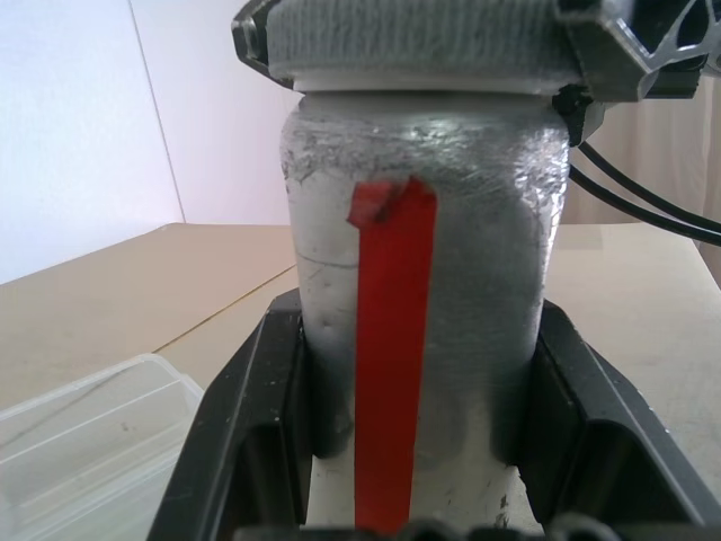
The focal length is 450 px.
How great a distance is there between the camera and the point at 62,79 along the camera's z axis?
71.4 cm

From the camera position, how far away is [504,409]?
6.9 centimetres

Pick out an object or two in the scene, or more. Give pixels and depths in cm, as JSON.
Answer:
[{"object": "jar", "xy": [423, 282], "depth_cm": 5.9}]

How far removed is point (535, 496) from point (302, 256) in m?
0.05

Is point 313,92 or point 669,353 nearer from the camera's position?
point 313,92

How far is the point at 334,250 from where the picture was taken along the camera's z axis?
0.06 meters

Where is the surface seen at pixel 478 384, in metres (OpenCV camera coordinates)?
(0.017, 0.017, 0.065)

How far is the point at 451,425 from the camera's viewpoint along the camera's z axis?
67 mm

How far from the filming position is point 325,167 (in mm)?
59

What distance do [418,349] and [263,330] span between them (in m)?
0.03

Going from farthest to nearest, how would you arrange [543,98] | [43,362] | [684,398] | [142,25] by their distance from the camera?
[142,25] > [43,362] > [684,398] > [543,98]

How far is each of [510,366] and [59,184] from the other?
2.763 feet

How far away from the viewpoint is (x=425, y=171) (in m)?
0.06

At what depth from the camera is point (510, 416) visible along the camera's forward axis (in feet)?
0.23

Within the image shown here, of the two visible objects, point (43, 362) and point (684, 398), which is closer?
point (684, 398)

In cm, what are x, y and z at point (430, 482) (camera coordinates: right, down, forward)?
(1.1, 3.5, 7.2)

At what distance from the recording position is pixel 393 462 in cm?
6.8
